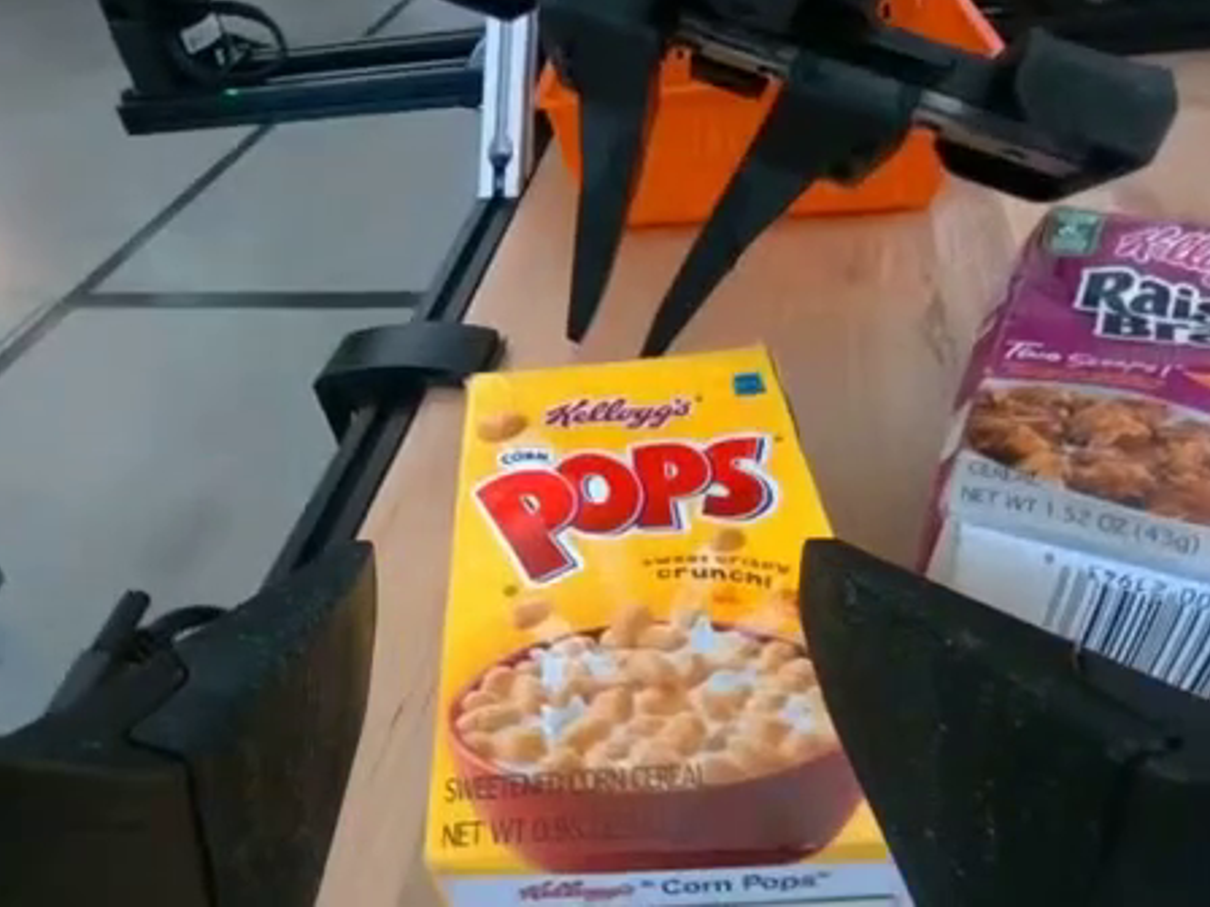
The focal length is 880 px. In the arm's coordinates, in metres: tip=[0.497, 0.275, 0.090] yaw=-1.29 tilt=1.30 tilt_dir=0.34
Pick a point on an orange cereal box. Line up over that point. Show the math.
Orange cereal box: pixel (644, 784)
Where the gripper would land: (621, 749)
Offset right in the picture ≈ 0.002 m
Offset up in the picture ≈ -0.006 m
Picture right, in the arm's axes = (cos(yaw), sin(yaw)) = (cos(-1.29), sin(-1.29)) = (0.277, -0.961)
Picture up, in the arm's axes = (-sin(yaw), cos(yaw)) = (0.961, 0.277)
Move = offset right * picture right + offset up * picture up = 0.002 * (0.277, -0.961) + (-0.006) * (0.961, 0.277) = (-0.005, -0.004) m
Goal = tip + move = (0.497, 0.275) + (-0.005, -0.004) = (0.492, 0.271) m
Length of the move = sqrt((-0.005)^2 + (-0.004)^2) = 0.006 m
Lined up already (within 0.02 m)? 0.006 < 0.02, so yes
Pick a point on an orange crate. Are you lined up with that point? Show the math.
Orange crate: pixel (708, 120)
Where the gripper would land: (621, 749)
Offset right in the picture ≈ 0.057 m
Offset up in the picture ≈ 0.230 m
Picture right, in the arm's axes = (cos(yaw), sin(yaw)) = (cos(-1.29), sin(-1.29)) = (0.277, -0.961)
Picture up, in the arm's axes = (-sin(yaw), cos(yaw)) = (0.961, 0.277)
Move = offset right * picture right + offset up * picture up = 0.057 * (0.277, -0.961) + 0.230 * (0.961, 0.277) = (0.237, 0.009) m
Goal = tip + move = (0.497, 0.275) + (0.237, 0.009) = (0.734, 0.284) m
Length of the move = sqrt(0.237^2 + 0.009^2) = 0.237 m
Lined up (within 0.02 m)? 0.237 >= 0.02, so no
